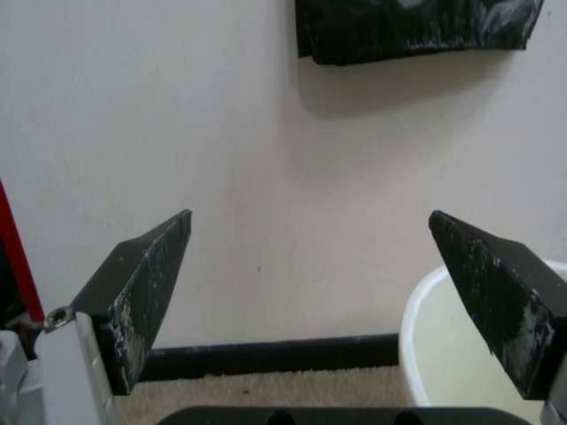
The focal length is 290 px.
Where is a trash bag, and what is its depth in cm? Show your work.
Pixel: (339, 31)
Edge pixels: (297, 32), (531, 32)
Size in the image = 531 - 297 = 234 px
Real size ≈ 28.0 cm
Distance = focal length × real size / size in the image = 290 × 28.0 / 234 = 34.7 cm
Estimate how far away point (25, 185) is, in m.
0.407
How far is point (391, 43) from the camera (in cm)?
33.0
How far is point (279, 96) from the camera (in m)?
0.386
